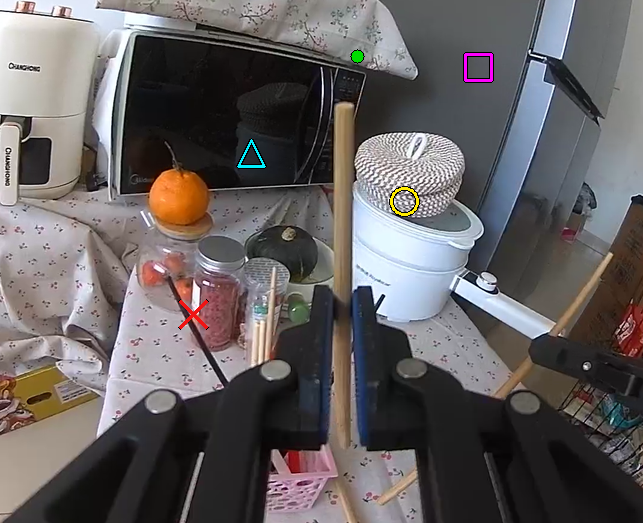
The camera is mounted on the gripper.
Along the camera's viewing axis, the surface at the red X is 44 cm out.
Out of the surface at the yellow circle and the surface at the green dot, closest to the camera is the surface at the yellow circle.
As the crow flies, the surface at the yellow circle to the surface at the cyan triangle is 28 cm.
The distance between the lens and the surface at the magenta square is 63 cm.
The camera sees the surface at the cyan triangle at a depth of 61 cm.
